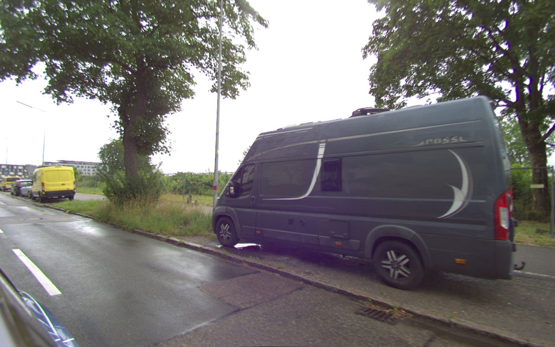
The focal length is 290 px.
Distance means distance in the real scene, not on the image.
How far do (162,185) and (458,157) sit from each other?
12.1 meters

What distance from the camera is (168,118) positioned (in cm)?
1287

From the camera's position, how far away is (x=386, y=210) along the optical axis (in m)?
4.35

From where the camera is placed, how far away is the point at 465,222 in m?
3.71

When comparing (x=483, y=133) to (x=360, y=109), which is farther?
(x=360, y=109)

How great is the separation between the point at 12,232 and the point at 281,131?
25.1ft

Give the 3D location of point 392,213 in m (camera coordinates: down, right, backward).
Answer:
(0.59, 1.77, -4.28)

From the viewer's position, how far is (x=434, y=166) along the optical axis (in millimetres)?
4028

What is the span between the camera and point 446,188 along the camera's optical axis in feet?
12.7

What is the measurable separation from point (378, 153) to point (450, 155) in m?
0.96

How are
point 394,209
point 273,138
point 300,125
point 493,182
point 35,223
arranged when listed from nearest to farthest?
point 493,182 < point 394,209 < point 300,125 < point 273,138 < point 35,223

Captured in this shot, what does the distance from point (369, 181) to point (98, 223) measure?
9851 millimetres

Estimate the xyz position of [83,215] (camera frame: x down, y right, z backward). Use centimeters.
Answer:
(180, -818, -1242)

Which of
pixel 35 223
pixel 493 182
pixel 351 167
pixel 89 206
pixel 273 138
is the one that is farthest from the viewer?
pixel 89 206

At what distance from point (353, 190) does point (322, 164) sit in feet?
2.44

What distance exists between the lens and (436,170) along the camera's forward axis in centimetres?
400

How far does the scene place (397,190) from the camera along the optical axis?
4268 mm

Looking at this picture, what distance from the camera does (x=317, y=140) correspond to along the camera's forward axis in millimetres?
5308

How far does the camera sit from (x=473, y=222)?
3.63 m

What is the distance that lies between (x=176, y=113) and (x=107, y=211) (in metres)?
4.92

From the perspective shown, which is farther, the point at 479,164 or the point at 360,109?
the point at 360,109

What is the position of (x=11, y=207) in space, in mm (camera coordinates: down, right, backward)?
(1748, -13344, -14688)

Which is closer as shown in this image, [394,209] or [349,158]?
[394,209]
